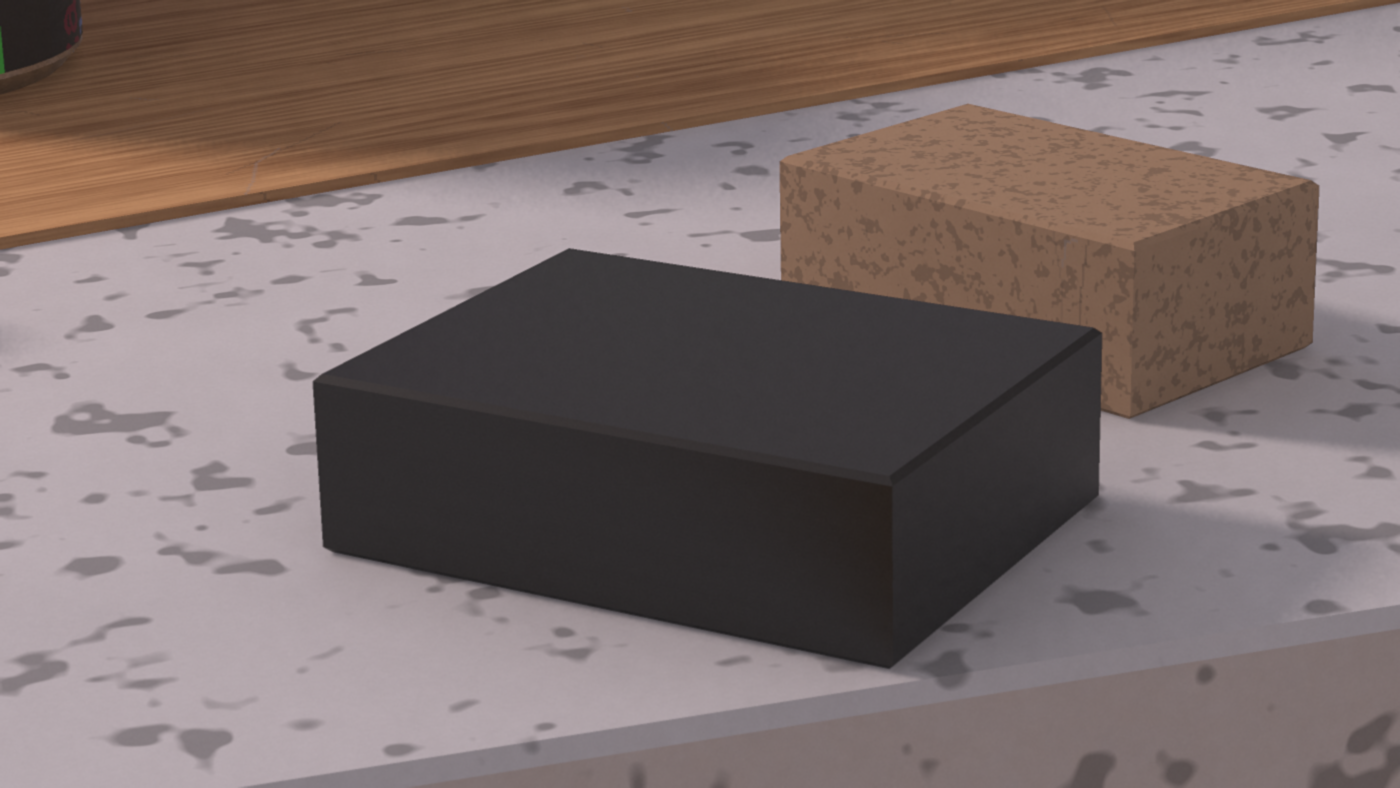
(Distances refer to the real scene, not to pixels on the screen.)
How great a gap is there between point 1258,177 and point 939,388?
0.092m

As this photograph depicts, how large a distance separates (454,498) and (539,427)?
1.6 cm

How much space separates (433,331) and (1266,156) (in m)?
0.197

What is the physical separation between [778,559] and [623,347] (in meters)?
0.043

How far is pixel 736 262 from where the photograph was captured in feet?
1.638

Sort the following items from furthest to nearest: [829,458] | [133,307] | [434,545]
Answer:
[133,307], [434,545], [829,458]

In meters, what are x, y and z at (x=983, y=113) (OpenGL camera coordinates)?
(0.042, 0.041, -0.485)

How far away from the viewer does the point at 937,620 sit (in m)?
0.367

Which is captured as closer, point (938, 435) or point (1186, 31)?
point (938, 435)

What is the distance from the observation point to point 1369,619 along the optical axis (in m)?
0.371

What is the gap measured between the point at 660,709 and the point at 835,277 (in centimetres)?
12.5

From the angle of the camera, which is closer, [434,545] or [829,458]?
[829,458]

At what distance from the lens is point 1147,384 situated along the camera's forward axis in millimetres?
431

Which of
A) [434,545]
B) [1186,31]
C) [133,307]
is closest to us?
[434,545]

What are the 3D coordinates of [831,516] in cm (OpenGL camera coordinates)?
(1.4, -1.3, -35.6)

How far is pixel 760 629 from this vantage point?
0.365 meters

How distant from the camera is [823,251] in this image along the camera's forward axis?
1.521 ft

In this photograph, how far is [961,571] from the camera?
1.216 ft

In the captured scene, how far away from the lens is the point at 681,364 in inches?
15.23

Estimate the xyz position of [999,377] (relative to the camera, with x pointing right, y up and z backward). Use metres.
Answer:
(0.034, 0.002, -0.380)

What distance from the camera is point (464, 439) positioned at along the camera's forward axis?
1.239 ft

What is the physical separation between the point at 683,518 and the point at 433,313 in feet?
0.399

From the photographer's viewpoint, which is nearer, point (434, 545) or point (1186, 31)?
point (434, 545)
